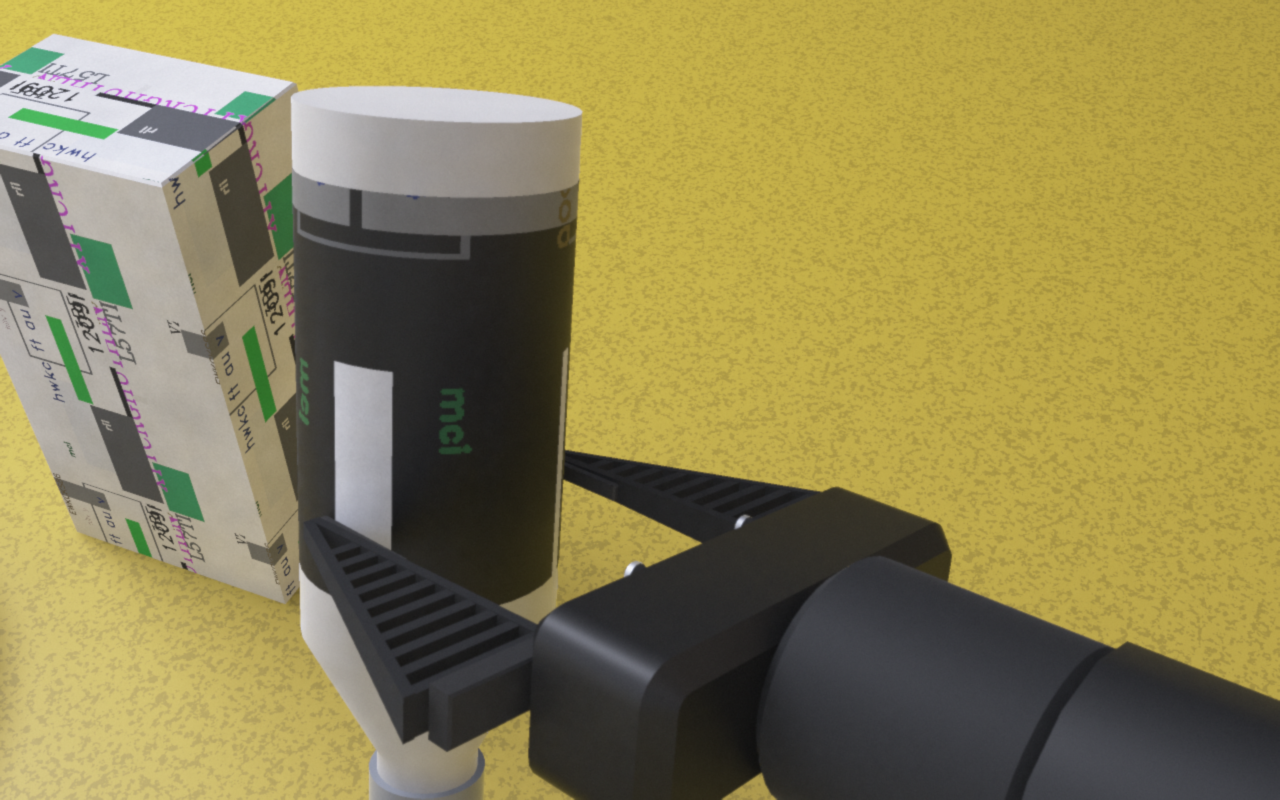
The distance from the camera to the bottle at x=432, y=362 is 27.2 centimetres.
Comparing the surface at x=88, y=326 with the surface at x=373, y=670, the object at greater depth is the surface at x=88, y=326.
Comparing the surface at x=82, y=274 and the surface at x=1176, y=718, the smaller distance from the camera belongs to the surface at x=1176, y=718.
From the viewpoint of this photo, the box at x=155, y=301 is 38.0 centimetres away.
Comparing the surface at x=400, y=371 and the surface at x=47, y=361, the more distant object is the surface at x=47, y=361.
